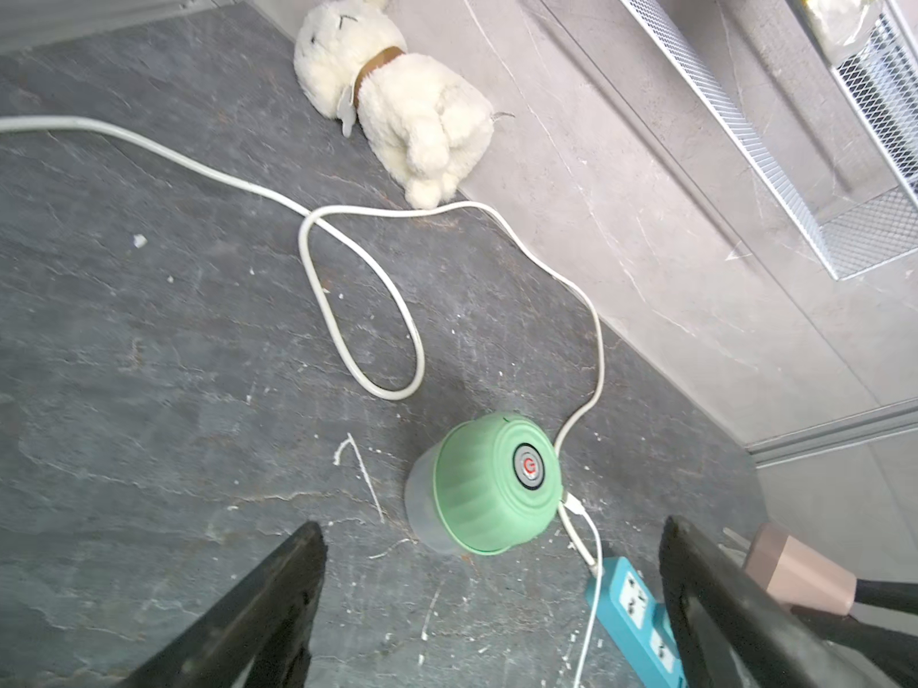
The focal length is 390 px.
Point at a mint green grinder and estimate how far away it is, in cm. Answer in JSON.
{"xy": [482, 491], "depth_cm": 24.8}
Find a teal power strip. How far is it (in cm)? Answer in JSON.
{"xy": [631, 614], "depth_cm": 37.3}
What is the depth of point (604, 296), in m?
0.674
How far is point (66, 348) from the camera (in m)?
0.233
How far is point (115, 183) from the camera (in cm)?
28.8
